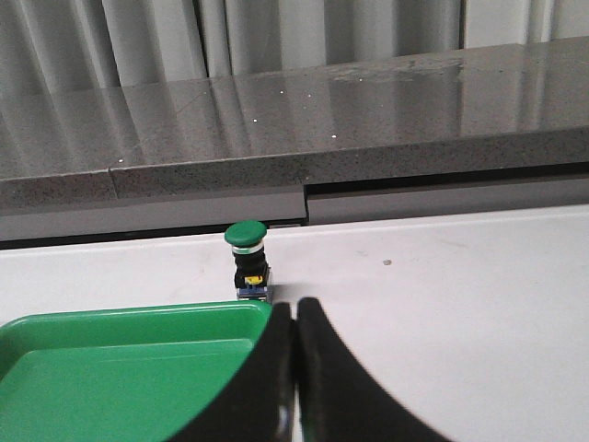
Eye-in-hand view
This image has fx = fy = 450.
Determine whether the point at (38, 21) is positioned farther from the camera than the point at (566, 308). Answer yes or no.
yes
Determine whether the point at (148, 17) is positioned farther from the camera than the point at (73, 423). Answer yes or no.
yes
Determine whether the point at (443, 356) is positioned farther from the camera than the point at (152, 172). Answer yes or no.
no
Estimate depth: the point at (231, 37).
around 42.0 inches
